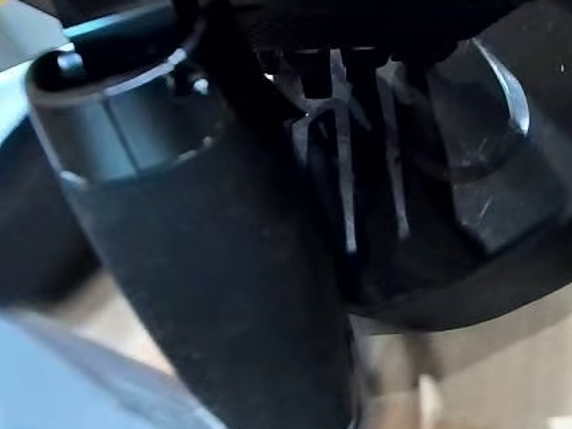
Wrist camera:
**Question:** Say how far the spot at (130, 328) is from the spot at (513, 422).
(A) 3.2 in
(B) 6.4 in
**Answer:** B

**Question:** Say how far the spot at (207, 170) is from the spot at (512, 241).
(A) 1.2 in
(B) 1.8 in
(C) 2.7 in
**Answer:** C

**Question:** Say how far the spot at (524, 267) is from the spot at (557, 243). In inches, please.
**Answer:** 0.3 in

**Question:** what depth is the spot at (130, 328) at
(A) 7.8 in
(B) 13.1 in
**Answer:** A

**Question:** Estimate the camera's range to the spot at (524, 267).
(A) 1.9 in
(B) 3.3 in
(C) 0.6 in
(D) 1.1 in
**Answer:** B

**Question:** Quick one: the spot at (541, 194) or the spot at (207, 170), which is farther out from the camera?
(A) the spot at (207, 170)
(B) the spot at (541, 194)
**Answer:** B

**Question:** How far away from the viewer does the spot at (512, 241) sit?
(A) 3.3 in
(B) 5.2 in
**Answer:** A

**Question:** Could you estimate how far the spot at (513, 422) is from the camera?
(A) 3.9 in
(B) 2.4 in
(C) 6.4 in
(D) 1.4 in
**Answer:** A

